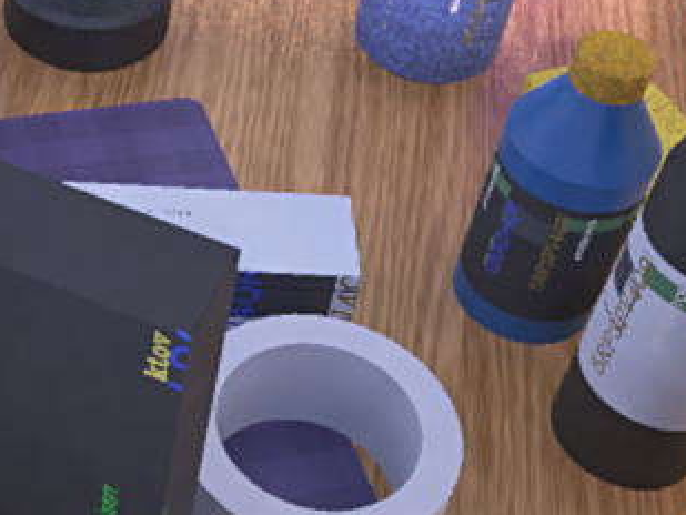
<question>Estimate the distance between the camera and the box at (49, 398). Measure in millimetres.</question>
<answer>Approximately 402mm.</answer>
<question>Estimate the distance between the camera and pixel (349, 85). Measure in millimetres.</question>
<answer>Approximately 747mm.</answer>
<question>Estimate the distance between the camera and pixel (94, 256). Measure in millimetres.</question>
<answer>Approximately 377mm.</answer>
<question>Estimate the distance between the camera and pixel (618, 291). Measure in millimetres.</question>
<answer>Approximately 553mm.</answer>
